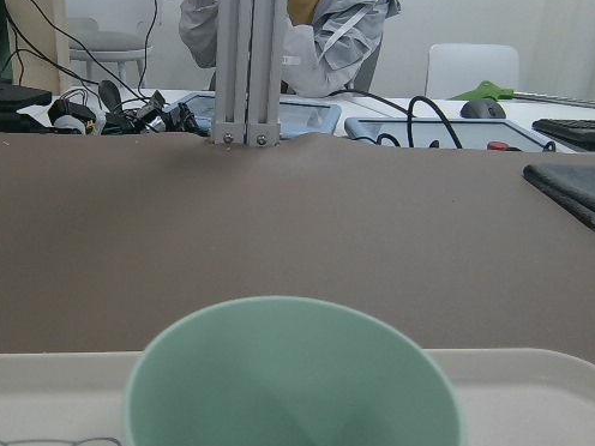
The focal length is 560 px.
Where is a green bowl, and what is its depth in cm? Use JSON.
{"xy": [280, 390], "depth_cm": 16.5}
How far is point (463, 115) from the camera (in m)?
1.115
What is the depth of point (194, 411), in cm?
15.4
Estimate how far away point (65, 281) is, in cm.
32.0
